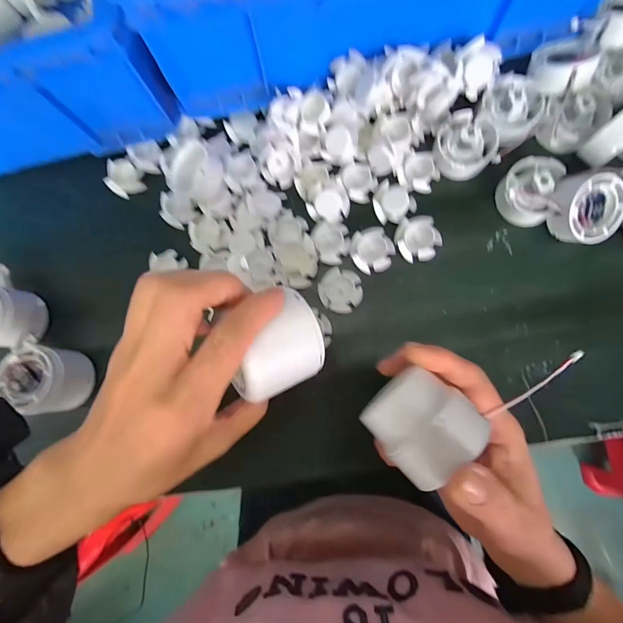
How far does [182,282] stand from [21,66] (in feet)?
0.915

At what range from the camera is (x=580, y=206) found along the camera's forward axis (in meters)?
0.270

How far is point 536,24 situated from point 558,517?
4.218ft

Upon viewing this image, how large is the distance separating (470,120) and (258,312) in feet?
0.991

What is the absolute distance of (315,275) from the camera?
0.317m

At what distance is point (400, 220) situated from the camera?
0.309 m

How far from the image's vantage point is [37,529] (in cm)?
15.1

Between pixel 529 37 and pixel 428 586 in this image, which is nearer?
pixel 428 586

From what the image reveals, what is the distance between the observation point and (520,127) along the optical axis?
30.4 cm

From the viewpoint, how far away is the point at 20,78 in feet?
0.854

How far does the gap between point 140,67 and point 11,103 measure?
4.73 inches

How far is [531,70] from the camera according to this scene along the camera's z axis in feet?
1.005

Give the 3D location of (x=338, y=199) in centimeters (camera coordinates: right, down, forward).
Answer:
(2.6, -11.1, 31.3)

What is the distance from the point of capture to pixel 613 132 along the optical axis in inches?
10.53

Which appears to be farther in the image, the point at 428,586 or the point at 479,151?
the point at 479,151

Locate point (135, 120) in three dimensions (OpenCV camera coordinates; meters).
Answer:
(-0.180, -0.196, 0.324)

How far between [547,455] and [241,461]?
1.058 m

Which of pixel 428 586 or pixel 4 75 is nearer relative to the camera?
pixel 428 586

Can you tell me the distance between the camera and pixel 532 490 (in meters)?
0.180

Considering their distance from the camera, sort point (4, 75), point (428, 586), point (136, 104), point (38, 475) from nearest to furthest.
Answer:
point (38, 475) < point (428, 586) < point (4, 75) < point (136, 104)

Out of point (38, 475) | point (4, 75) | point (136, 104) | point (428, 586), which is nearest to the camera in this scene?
point (38, 475)

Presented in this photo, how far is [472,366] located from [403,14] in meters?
0.304

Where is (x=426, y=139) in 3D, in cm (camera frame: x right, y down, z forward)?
(11.8, -17.6, 32.5)
